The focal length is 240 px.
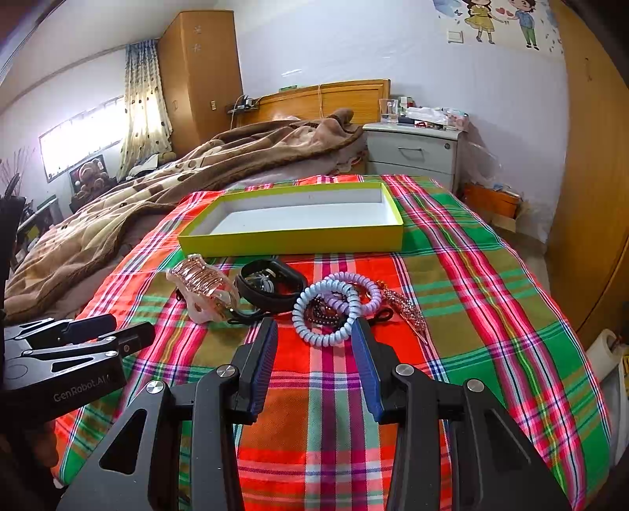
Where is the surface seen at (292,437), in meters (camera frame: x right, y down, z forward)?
(-0.012, 0.104, 0.118)

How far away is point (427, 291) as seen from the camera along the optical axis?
8.20 inches

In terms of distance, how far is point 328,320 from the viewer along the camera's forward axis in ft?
0.613

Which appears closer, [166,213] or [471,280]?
[471,280]

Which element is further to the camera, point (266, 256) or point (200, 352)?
point (266, 256)

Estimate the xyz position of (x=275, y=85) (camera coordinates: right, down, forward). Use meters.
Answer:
(-0.312, -1.495, 1.613)

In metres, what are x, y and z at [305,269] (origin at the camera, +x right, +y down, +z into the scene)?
(-0.008, 0.005, 0.252)

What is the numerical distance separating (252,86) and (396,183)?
2.103 meters

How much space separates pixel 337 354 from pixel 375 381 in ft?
0.325

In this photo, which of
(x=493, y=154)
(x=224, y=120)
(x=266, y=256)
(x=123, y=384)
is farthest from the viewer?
(x=224, y=120)

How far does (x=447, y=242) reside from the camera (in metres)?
0.264

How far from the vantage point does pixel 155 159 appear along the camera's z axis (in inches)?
76.23

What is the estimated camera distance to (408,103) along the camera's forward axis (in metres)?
1.054

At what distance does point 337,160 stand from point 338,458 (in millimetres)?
957

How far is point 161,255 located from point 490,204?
124.4 cm

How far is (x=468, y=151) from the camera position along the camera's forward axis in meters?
0.888

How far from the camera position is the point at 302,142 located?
1.099 meters

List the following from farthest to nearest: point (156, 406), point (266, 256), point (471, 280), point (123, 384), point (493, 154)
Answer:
point (493, 154) → point (266, 256) → point (471, 280) → point (123, 384) → point (156, 406)

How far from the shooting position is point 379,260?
251 mm

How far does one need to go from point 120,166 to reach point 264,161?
208.8 centimetres

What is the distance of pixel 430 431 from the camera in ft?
0.159

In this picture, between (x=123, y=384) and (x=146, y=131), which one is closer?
(x=123, y=384)

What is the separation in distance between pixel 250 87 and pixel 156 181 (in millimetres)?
1505
